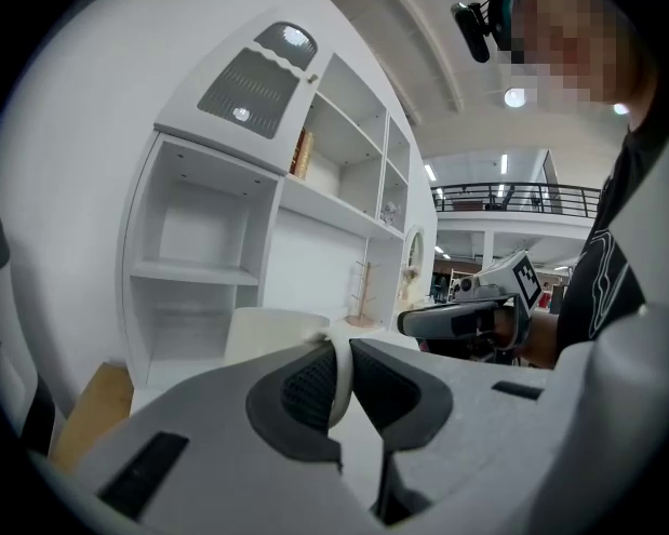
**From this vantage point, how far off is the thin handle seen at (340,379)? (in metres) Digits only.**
0.093

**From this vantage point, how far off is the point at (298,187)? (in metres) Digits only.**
0.399

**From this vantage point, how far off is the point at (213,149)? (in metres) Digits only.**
0.234

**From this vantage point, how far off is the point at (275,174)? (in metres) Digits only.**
0.332

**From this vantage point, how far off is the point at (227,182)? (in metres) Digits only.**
0.364

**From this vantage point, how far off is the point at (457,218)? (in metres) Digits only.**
3.524

